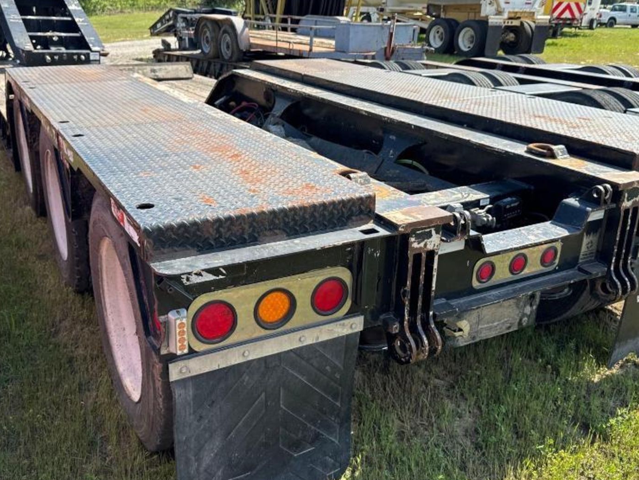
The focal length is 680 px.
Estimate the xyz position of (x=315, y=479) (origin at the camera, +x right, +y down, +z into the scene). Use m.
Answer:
(-0.02, 0.85, 2.41)

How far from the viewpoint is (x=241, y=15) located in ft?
49.3

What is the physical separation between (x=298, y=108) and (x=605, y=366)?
263 cm

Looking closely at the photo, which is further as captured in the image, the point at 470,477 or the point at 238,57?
the point at 238,57

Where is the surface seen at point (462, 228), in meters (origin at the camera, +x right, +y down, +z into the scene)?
(0.49, -0.04, 2.31)

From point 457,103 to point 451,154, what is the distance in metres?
0.34

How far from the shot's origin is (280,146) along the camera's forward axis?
9.18ft

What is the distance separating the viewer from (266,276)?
199cm

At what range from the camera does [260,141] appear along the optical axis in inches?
113

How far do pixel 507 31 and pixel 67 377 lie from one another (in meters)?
17.5

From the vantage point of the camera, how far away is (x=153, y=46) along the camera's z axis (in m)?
20.3

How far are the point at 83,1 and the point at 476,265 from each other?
153 ft

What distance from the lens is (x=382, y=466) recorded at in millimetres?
2629

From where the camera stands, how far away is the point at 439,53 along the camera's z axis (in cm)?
1850

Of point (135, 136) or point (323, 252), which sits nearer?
point (323, 252)

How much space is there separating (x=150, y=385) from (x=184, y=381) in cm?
36

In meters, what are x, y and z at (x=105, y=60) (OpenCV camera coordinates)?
(-4.68, -3.92, 14.74)

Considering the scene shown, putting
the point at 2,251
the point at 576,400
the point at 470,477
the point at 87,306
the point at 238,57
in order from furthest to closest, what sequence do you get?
the point at 238,57
the point at 2,251
the point at 87,306
the point at 576,400
the point at 470,477

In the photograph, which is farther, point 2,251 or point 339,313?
point 2,251

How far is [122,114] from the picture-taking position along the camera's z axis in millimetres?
3348

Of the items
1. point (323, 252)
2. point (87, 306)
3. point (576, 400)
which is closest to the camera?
point (323, 252)

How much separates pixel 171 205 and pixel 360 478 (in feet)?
4.23

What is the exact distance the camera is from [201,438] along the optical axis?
7.02ft
